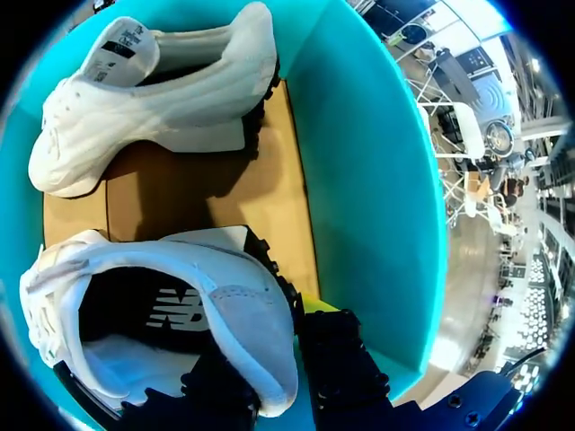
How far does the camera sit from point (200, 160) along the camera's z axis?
0.161 m

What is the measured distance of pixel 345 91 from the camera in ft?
0.347

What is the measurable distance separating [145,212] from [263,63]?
6.22 inches

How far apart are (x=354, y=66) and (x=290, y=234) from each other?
155 millimetres

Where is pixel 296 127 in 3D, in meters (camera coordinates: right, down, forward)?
(0.012, -0.100, 0.187)

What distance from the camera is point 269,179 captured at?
180 mm

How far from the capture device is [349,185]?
126 millimetres

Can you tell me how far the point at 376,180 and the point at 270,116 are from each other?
0.459ft

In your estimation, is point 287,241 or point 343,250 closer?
point 343,250

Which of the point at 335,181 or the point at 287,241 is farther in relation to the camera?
the point at 287,241

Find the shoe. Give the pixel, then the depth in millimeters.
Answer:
(238,301), 64 millimeters

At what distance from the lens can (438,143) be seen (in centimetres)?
164.7

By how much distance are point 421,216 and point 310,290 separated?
0.141m

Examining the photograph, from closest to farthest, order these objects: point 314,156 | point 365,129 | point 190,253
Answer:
point 190,253 < point 365,129 < point 314,156

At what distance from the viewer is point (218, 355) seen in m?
0.054

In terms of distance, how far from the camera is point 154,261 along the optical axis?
0.068 metres

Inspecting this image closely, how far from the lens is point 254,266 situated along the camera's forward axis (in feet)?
0.302

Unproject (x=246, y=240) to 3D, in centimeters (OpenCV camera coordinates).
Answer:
(-2.7, 1.4, 12.6)
